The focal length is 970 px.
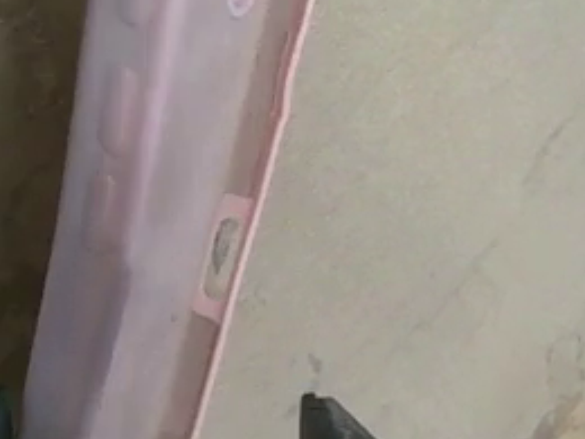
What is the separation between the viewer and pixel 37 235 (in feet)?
0.565

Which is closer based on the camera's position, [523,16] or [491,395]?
[523,16]

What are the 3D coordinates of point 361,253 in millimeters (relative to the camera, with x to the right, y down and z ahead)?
(17, 9, 254)

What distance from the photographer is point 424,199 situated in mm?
264

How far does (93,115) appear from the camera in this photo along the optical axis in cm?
12.8

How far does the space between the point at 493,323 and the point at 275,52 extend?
17.5cm

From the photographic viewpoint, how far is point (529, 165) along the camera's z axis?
0.303m

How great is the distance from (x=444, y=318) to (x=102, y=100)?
19.6cm

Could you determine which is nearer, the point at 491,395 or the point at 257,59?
the point at 257,59

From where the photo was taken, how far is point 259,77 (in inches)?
7.43

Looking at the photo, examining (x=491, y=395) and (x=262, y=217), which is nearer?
(x=262, y=217)

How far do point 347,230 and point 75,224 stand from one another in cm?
12.0

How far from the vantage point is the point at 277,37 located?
0.186 meters

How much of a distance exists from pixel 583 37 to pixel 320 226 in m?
0.111

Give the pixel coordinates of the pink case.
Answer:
(192, 136)

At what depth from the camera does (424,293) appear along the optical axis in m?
0.288

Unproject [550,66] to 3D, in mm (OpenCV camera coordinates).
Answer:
(72, -43, 284)

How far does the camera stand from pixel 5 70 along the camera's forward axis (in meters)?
0.153
